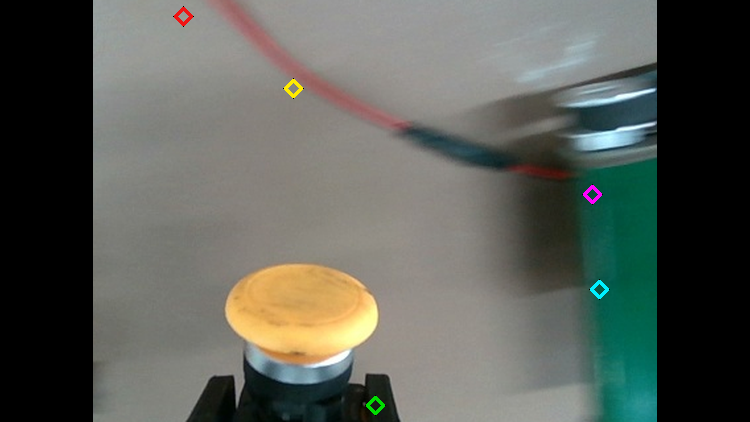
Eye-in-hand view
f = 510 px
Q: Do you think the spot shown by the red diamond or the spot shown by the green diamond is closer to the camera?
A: The spot shown by the green diamond.
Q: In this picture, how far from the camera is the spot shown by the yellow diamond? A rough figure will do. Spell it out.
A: Twenty-five centimetres.
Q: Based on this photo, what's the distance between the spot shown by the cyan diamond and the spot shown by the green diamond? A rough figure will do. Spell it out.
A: Thirteen centimetres.
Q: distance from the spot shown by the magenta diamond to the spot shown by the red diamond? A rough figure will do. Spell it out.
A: Twenty centimetres.
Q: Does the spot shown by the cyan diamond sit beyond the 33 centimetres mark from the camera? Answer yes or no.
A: No.
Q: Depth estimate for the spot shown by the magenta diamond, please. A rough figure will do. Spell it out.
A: Twenty-one centimetres.
